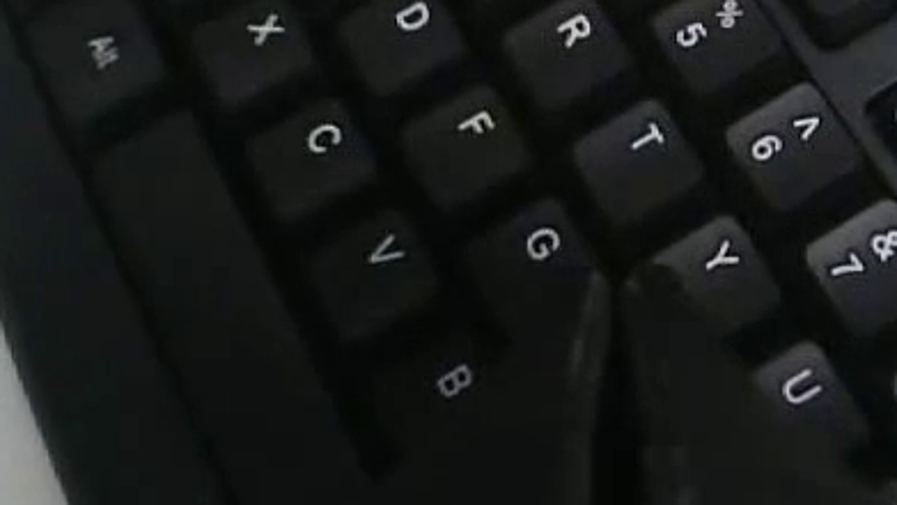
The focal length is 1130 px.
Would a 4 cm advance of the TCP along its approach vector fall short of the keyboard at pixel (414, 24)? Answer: yes
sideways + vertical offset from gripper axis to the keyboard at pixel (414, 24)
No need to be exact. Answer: 3 cm to the left, 3 cm up
